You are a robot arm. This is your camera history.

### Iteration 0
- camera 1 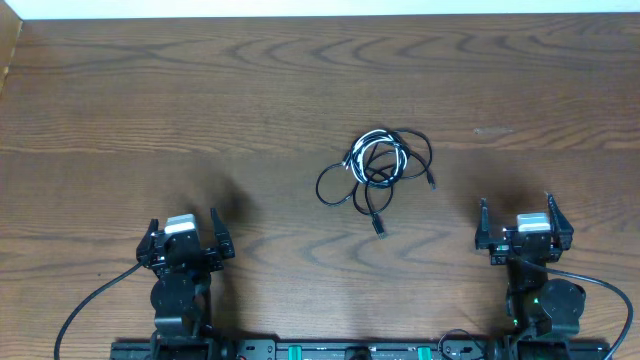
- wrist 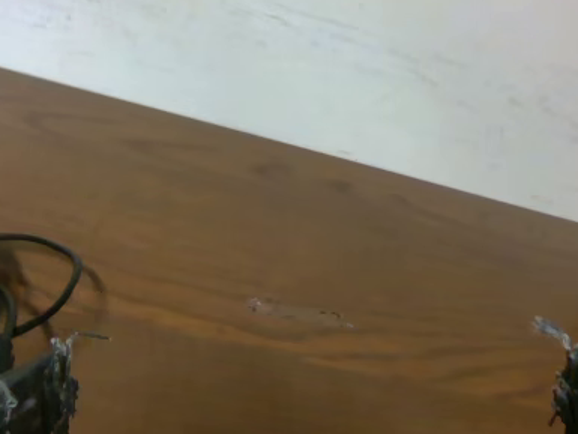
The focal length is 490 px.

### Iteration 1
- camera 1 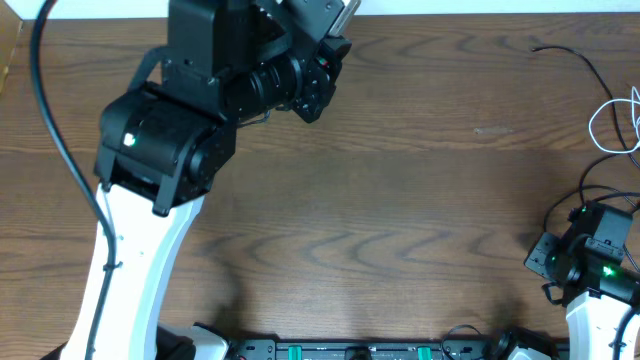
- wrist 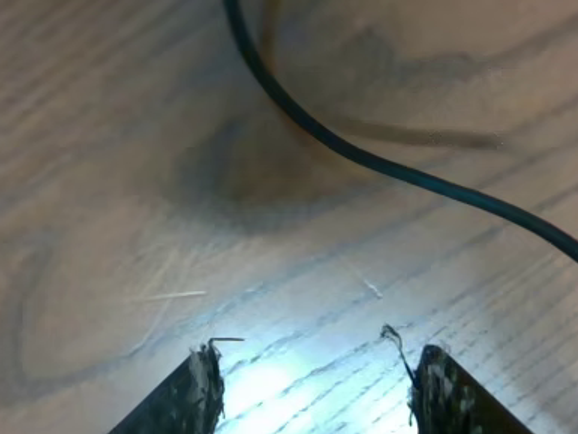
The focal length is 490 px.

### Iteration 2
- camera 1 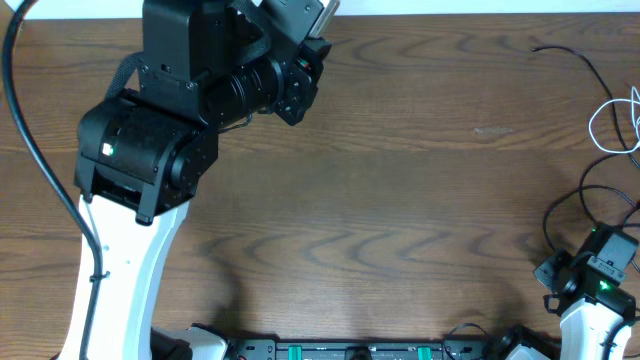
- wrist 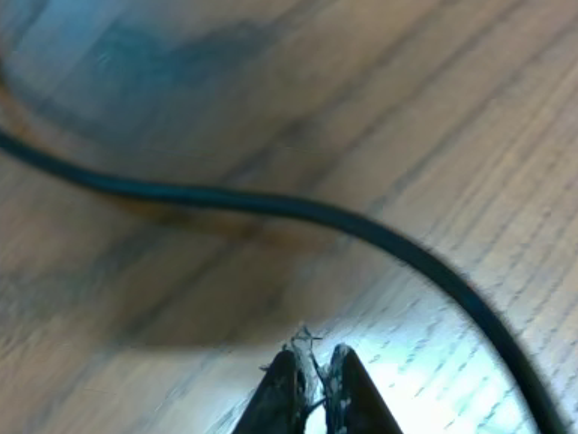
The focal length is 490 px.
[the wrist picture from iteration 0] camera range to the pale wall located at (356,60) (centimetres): 57
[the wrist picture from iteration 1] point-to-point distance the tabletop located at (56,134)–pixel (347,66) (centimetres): 10
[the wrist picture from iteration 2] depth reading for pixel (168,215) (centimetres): 13
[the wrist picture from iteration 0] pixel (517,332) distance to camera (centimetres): 41
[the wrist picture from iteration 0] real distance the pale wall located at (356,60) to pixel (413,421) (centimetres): 41
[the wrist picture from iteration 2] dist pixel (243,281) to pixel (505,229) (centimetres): 7
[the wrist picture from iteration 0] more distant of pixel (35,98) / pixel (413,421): pixel (35,98)
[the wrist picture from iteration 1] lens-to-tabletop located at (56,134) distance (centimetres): 17
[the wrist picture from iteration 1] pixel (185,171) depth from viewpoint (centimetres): 17
